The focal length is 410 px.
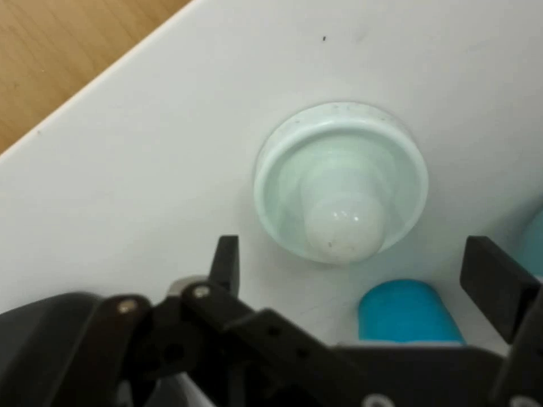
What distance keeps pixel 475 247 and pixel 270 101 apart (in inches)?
5.31

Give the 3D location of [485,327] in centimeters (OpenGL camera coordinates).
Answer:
(17.1, -9.9, -33.1)

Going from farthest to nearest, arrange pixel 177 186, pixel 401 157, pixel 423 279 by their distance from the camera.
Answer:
pixel 423 279 > pixel 177 186 > pixel 401 157

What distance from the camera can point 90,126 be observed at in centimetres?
24.5

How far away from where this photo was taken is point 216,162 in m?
0.257

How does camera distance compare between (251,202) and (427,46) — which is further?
(251,202)

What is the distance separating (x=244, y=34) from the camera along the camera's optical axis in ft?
0.706

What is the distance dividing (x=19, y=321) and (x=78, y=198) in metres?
0.104

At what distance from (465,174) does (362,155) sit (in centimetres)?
6.7

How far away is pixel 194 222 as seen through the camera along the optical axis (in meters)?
0.283

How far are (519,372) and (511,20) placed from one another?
0.195 m

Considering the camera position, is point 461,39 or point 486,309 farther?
point 461,39

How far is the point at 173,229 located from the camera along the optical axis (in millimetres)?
287

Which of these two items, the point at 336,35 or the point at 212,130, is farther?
the point at 212,130

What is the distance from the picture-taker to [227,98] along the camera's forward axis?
0.234 m

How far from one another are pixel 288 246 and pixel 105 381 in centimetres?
20.4

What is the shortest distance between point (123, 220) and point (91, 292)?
7.9cm

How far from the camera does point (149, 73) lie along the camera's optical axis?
227 mm

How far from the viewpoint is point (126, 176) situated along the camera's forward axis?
0.864 feet

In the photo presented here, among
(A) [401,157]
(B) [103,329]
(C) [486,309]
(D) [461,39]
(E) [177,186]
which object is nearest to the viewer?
(B) [103,329]

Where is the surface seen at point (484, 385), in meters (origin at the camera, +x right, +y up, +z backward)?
(0.043, -0.037, -0.084)

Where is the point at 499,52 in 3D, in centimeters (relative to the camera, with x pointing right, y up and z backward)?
(11.9, 7.9, -21.7)

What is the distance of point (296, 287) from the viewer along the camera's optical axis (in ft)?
1.028
